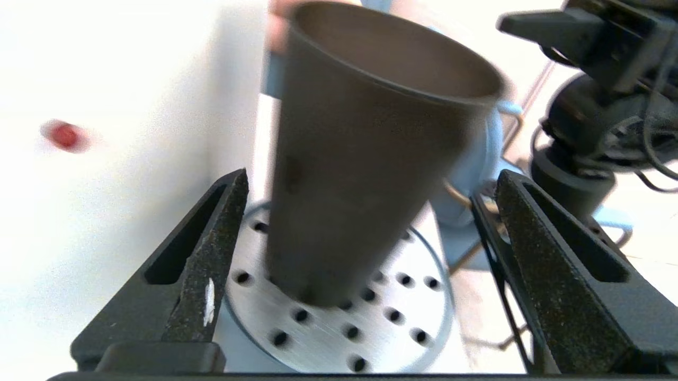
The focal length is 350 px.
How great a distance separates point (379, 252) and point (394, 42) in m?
0.095

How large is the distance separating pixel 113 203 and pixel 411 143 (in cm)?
9.9

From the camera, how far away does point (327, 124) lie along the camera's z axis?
0.373 feet

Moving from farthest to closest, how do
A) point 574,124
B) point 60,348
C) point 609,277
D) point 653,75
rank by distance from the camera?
1. point 574,124
2. point 653,75
3. point 60,348
4. point 609,277

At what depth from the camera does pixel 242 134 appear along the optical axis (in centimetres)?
16.6

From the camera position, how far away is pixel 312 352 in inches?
5.99

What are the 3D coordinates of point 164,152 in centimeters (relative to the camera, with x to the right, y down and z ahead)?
(-5.9, -1.4, 11.6)

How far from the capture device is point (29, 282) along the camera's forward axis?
0.112 meters

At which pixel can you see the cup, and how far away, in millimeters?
(366, 159), 116 millimeters

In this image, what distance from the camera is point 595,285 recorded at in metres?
0.077

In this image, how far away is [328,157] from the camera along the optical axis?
0.121 meters

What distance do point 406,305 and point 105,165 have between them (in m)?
0.150

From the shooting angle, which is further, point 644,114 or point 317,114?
point 644,114

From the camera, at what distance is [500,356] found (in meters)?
1.056

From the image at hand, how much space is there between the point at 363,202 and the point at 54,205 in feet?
0.320

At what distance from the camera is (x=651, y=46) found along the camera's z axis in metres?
0.239

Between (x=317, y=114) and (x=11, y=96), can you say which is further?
(x=317, y=114)

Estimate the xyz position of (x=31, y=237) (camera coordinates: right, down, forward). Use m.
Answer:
(-0.094, 0.014, 0.103)
